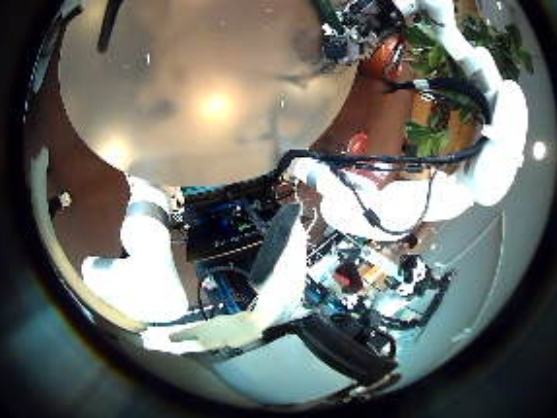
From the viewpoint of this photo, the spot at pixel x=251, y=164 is 0.355 m away.
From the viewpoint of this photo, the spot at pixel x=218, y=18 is 0.097 m away.
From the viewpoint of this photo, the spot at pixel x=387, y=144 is 2.956 m away.
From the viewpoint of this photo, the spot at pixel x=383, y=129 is 2.361 m away.
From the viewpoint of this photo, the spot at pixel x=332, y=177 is 0.379 m away.
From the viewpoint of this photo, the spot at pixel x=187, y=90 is 0.177 m away.
